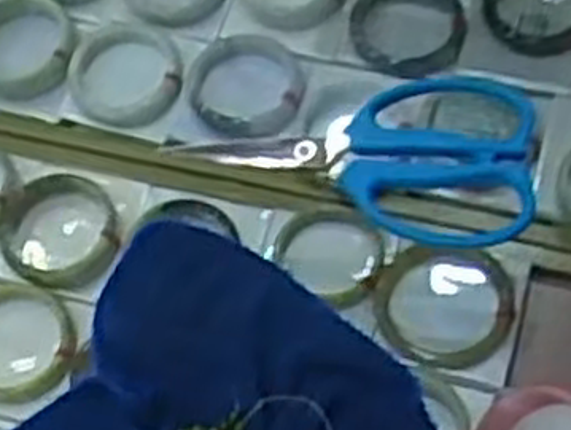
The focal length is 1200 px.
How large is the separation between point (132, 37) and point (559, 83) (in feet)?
0.900

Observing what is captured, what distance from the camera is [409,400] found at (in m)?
0.538

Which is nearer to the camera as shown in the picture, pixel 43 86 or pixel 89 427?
pixel 89 427

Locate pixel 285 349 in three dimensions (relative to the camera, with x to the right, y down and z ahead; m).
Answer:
(0.000, 0.063, 0.563)

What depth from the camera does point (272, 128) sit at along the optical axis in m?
0.748

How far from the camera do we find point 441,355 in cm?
65.8

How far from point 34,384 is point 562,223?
316mm

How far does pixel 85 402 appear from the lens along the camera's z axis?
55.4cm

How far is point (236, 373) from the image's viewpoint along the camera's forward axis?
1.830 ft

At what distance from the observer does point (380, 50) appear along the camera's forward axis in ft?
2.551

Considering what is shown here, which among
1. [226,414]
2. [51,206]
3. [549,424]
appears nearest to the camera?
[226,414]

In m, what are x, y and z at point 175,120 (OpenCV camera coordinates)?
(-0.069, -0.059, 0.758)

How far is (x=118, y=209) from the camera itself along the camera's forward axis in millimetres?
733

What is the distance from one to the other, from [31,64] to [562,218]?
36.9 centimetres

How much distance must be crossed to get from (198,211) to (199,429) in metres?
0.202

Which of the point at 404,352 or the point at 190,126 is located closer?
the point at 404,352

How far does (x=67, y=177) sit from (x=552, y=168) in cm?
29.2

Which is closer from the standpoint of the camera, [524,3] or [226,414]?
[226,414]

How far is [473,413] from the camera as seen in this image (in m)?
0.652

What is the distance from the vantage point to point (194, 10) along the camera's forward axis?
2.633 feet

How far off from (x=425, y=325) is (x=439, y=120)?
14.3cm

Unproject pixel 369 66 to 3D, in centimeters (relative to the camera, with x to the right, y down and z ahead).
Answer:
(5.3, -9.4, 77.0)

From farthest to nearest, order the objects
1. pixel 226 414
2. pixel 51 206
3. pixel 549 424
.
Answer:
pixel 51 206, pixel 549 424, pixel 226 414
